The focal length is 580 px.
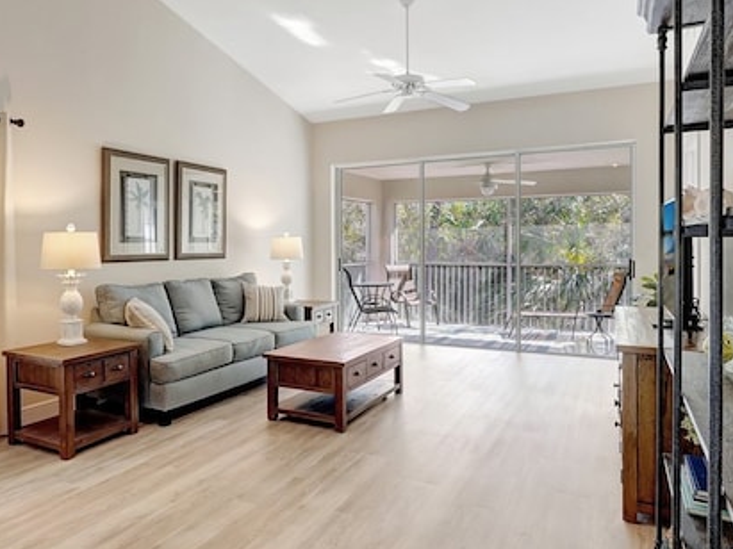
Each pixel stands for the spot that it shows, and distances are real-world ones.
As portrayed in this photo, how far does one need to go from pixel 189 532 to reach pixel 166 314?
2.52m

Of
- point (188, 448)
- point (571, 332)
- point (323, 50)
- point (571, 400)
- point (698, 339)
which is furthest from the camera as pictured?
point (571, 332)

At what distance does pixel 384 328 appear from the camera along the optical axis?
770 centimetres

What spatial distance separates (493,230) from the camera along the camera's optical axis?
6.93 m

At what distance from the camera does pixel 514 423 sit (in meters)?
4.19

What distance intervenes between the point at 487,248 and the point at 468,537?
4.74m

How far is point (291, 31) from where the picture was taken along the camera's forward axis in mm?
5430

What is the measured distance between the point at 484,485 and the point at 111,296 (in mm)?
3048

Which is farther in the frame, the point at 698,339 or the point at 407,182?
the point at 407,182

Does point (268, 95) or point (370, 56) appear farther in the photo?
point (268, 95)

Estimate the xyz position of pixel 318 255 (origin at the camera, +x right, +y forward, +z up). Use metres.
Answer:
(-0.66, 7.79, 0.26)

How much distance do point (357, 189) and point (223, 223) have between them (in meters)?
2.29

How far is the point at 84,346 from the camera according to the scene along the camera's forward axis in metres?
3.74

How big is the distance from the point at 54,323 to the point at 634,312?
4038 millimetres

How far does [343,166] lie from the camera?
7625mm

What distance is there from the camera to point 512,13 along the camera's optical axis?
193 inches

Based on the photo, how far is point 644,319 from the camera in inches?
139

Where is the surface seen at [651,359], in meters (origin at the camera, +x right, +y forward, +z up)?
(1.21, 2.60, -0.36)

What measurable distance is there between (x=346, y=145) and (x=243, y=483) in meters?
5.30

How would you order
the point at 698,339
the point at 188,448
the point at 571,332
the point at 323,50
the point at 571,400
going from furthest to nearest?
the point at 571,332, the point at 323,50, the point at 571,400, the point at 188,448, the point at 698,339

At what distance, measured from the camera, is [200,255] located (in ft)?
18.9

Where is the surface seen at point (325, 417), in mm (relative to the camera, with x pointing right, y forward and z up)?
(-291, 4012, -985)

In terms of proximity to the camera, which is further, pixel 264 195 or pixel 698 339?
pixel 264 195
